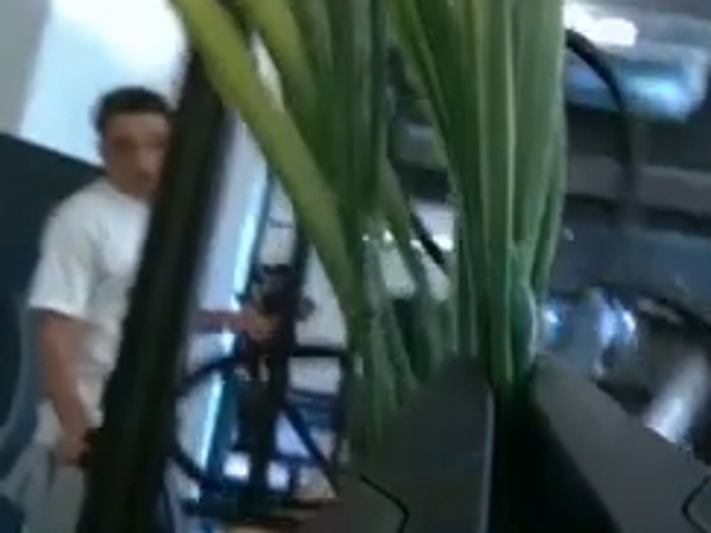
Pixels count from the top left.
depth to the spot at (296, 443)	185cm.
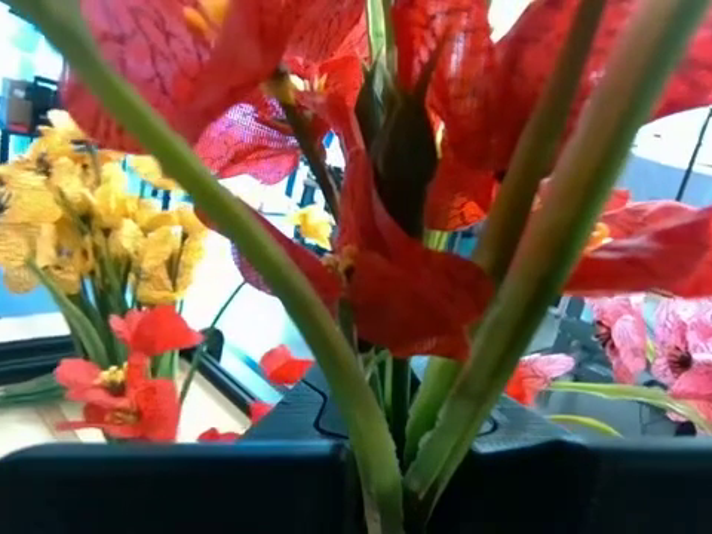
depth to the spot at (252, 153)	8cm.
